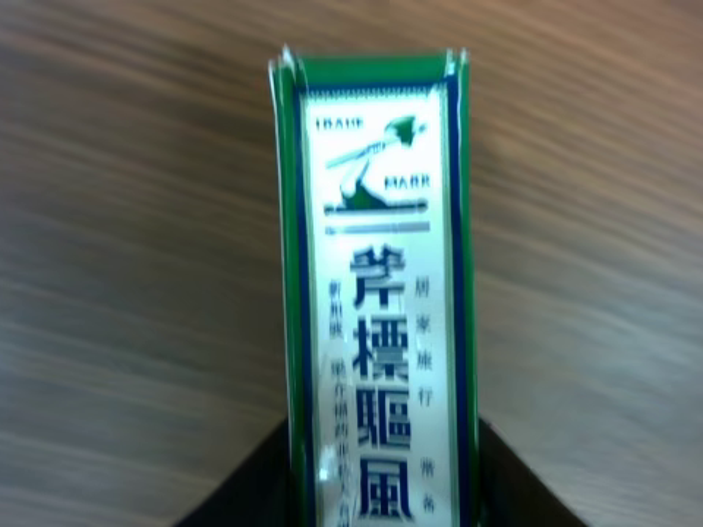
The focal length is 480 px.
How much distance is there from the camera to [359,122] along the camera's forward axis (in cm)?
7.1

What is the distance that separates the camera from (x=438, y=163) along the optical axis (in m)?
0.071

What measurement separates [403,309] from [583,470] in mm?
79

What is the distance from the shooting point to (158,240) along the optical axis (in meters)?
0.101

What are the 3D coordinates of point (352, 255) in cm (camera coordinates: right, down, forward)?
(0.0, -0.1, 7.3)

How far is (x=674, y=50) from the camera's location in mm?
99

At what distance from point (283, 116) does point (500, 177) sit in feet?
0.171

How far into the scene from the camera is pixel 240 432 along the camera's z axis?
0.358 feet

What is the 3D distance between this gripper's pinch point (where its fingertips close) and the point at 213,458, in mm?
42

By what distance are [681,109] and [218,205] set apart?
10.5 cm

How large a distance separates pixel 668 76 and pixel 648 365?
68 mm

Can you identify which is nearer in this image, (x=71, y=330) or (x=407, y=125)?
(x=407, y=125)

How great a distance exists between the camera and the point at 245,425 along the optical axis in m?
0.109

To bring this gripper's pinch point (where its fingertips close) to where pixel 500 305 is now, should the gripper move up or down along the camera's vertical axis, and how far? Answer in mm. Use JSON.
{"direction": "up", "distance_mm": 25}

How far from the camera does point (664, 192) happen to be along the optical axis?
0.342 ft

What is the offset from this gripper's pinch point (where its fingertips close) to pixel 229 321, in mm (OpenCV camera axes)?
(-33, -22, 10)

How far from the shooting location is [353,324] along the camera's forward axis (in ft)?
0.243

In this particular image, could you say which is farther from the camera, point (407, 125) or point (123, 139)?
point (123, 139)

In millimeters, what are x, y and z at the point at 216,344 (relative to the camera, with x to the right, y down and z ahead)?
(-29, 18, 105)

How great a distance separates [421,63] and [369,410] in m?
0.054

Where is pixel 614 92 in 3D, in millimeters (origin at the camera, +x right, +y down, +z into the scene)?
(58, -38, 100)

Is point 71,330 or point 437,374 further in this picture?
point 71,330

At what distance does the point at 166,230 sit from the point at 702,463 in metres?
0.143

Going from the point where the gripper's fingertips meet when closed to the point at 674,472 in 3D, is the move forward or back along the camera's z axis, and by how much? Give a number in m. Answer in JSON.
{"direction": "forward", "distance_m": 0.021}

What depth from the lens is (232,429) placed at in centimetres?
10.9
